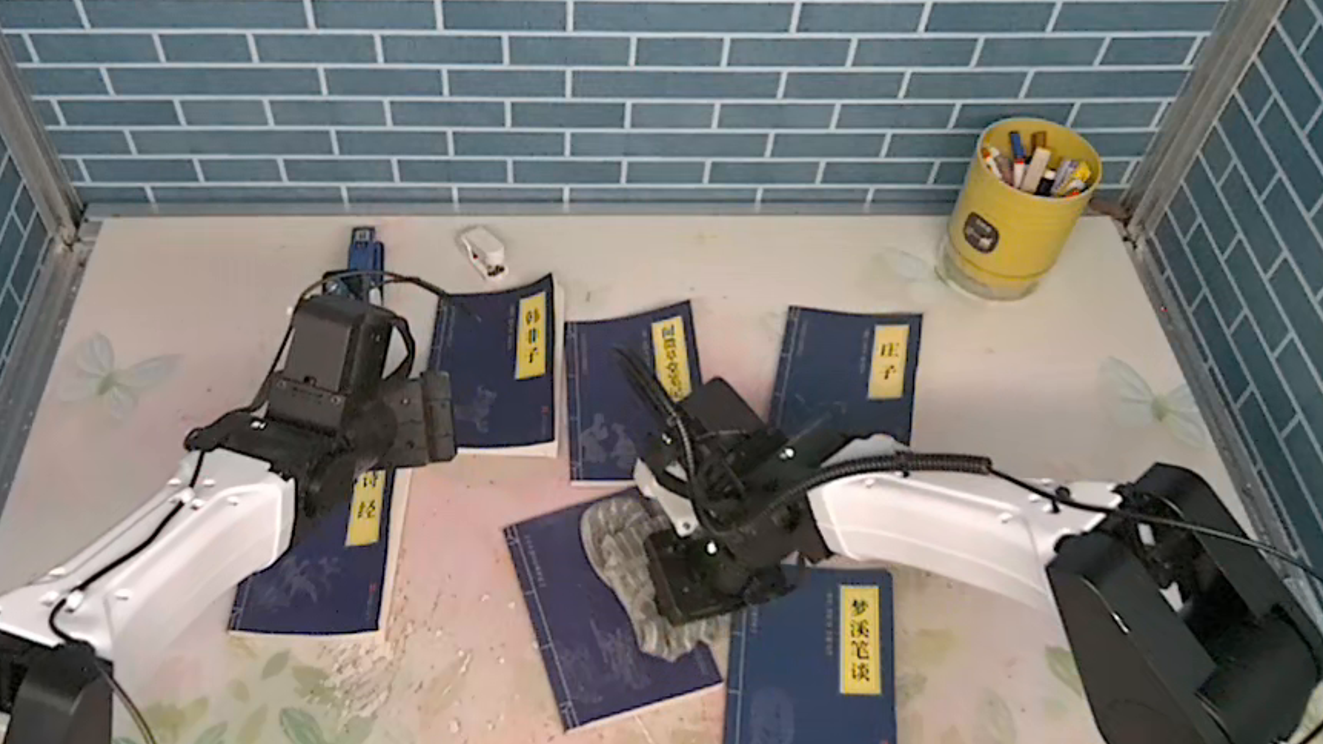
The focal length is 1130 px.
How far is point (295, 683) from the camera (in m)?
0.90
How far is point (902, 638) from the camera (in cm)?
93.0
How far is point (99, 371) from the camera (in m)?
1.10
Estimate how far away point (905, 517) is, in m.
0.61
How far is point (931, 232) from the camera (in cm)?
124.0
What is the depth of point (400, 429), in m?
0.82
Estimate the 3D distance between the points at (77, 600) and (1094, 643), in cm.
44.8
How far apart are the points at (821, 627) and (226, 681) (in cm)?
48.1
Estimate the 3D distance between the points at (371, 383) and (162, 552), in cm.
21.1
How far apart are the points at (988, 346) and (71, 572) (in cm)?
90.1
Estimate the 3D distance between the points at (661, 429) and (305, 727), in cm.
37.2
